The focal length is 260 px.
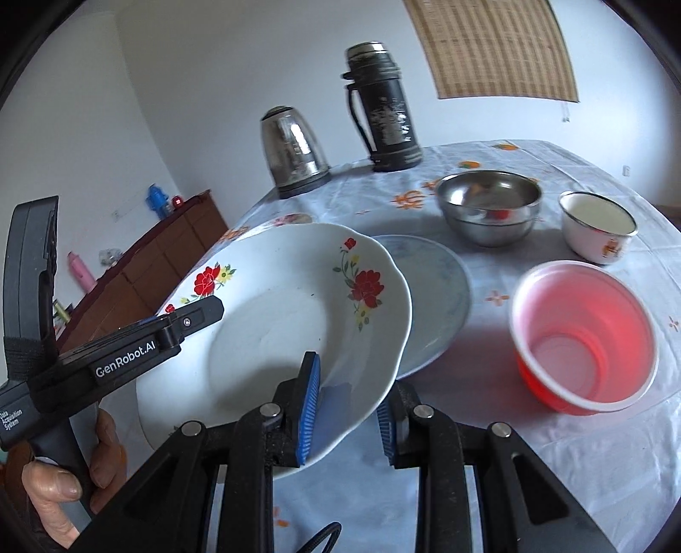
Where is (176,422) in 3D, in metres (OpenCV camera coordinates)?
(-0.090, 0.071, 0.108)

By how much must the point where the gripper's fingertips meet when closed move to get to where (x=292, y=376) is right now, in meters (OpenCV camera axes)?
(-0.028, 0.008, 0.002)

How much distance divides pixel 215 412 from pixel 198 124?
2.59m

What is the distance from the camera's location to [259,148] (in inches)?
72.92

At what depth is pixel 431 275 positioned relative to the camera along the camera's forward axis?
0.23m

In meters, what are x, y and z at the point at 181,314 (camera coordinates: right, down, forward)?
(-0.100, 0.013, 0.139)

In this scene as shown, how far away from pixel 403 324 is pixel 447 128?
193.3 centimetres

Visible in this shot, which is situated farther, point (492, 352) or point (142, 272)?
point (142, 272)

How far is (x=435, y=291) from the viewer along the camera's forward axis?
0.22 meters

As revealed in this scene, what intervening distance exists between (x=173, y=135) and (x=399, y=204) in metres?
2.68

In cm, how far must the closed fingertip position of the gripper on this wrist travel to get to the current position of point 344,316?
2.8

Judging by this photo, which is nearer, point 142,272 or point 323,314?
point 323,314

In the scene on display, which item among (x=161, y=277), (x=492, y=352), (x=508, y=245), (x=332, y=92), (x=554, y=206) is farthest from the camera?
(x=161, y=277)

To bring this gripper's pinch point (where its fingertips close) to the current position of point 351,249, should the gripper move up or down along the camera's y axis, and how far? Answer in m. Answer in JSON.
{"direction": "up", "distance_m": 0.062}

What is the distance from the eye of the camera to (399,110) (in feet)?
1.57

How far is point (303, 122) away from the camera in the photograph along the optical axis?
1.910 feet

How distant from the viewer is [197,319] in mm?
154

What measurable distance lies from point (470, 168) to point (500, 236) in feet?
1.12

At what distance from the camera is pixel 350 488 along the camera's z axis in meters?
0.13

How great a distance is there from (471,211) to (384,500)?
0.25 metres

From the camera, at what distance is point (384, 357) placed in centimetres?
10.1

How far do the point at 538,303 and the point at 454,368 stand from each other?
0.259 ft

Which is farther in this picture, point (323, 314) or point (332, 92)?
point (332, 92)

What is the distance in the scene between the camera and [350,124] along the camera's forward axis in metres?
1.60

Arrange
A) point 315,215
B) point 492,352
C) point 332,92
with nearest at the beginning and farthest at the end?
point 492,352
point 315,215
point 332,92

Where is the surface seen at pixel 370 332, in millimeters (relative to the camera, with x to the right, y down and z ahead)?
(13, 19, 123)

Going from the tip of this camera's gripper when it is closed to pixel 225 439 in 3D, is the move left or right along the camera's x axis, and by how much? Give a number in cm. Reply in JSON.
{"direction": "left", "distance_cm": 3.6}
